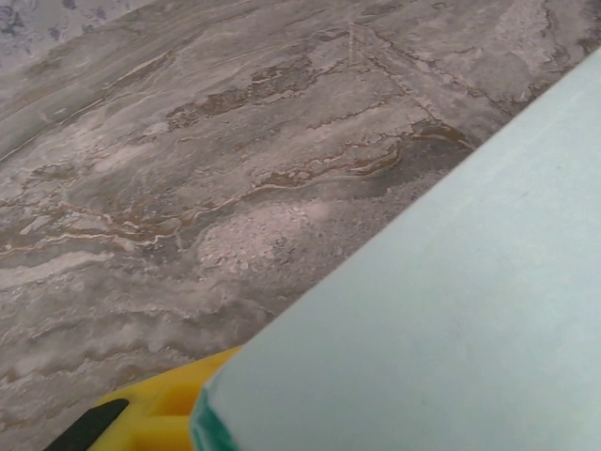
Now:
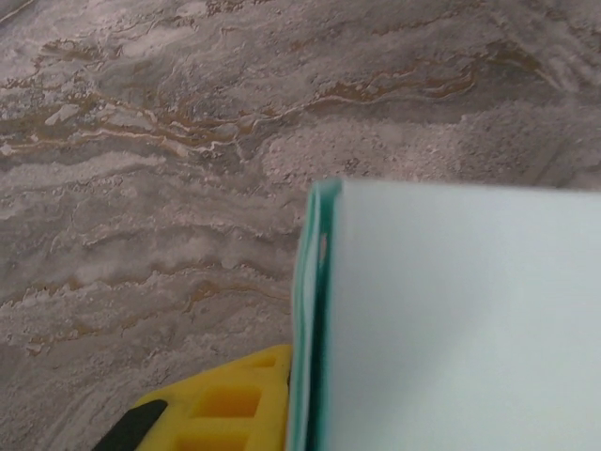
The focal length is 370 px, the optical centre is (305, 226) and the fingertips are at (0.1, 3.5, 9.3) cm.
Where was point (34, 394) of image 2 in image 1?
out of view
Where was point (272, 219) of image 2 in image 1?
[201, 301]
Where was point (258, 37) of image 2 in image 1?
[208, 143]
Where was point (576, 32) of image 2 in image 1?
[496, 104]
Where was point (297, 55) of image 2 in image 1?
[239, 154]
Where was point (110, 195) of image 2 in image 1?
[60, 291]
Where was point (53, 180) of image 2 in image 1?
[15, 282]
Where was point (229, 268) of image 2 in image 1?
[155, 351]
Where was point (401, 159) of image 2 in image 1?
[327, 234]
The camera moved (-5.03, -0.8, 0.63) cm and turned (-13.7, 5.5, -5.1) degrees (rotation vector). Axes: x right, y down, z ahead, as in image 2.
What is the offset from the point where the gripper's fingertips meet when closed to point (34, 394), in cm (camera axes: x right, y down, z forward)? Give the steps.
Match in image 1: out of view, so can't triangulate
Depth ≈ 12.7 cm
Right of the camera ≈ -9.4 cm
Down from the camera ≈ 5.9 cm
Offset = (right, down, depth) - fingertips = (-9.4, 5.9, 12.7) - (0.1, 3.5, 9.3) = (-9.5, 2.4, 3.4) cm
Is that point where the fingertips would close? no
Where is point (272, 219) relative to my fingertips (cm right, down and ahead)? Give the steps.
Match in image 1: (201, 301)
Lens distortion: small
Corrected for the turn = (201, 301) rotated by (13.7, -5.5, 5.1) degrees = (161, 201)
Shift in x = 161 - 272 = -111 px
Pixels from centre = 161 - 305 = -144 px
Depth = (focal length * move right - pixels from centre * move ahead) / shift = (370 * (-5.03) - (-144) * 0.63) / (-111) = (-1861.1 - (-90.72)) / (-111) = -1770.38 / (-111) = 15.9 cm
Right of the camera = (x - centre x) * depth / focal length = (272 - 305) * 15.9 / 370 = -1.4 cm
Down from the camera = (y - centre y) * depth / focal length = (219 - 226) * 15.9 / 370 = -0.3 cm
Offset = (right, down, depth) - fingertips = (-1.4, -0.3, 15.9) - (0.1, 3.5, 9.3) = (-1.5, -3.8, 6.6) cm
Is that point where the fingertips would close? no
